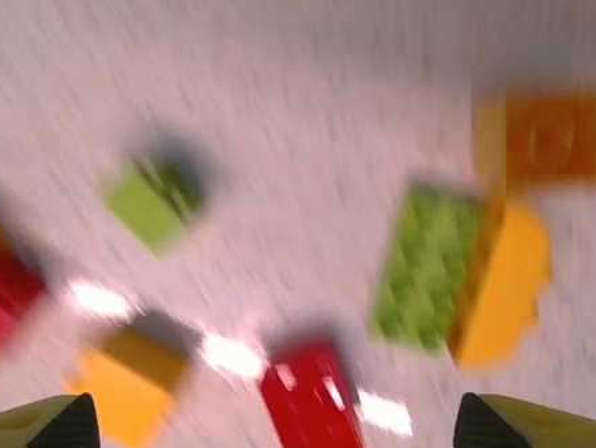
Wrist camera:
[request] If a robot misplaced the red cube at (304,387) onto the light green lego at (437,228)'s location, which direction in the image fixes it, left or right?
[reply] Left.
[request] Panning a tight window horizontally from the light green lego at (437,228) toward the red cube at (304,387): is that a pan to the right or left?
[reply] Left.
